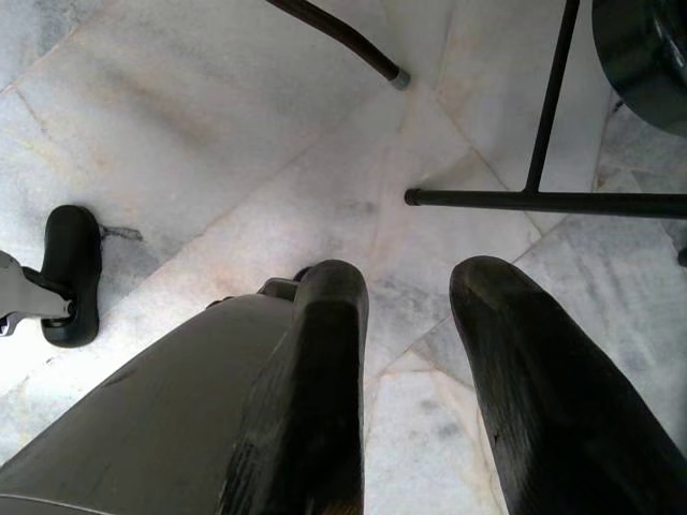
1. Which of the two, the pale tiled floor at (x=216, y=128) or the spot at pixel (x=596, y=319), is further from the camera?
The spot at pixel (x=596, y=319)
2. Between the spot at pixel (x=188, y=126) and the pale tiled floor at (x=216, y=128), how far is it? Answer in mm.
37 millimetres
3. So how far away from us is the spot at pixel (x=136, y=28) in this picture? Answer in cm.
56.6 centimetres
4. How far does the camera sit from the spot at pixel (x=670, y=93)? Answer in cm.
24.2 centimetres
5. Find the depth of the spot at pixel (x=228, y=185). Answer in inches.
23.5 inches
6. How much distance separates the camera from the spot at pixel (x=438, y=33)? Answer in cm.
59.3 centimetres
